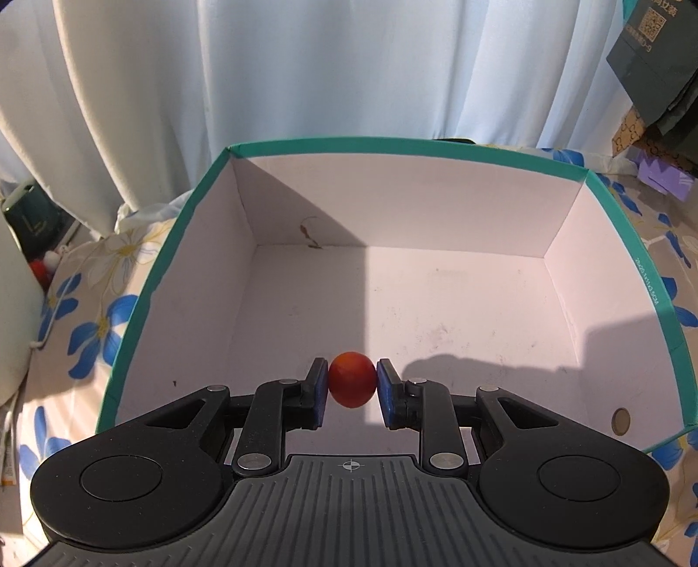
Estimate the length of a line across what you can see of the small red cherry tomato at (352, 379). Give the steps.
Physical size ~ 2.5 cm
Edge pixels: (352, 351), (352, 408)
Size in pixels = 408 - 351 = 57 px
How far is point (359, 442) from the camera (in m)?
0.192
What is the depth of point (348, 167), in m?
0.223
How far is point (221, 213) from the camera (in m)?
0.214
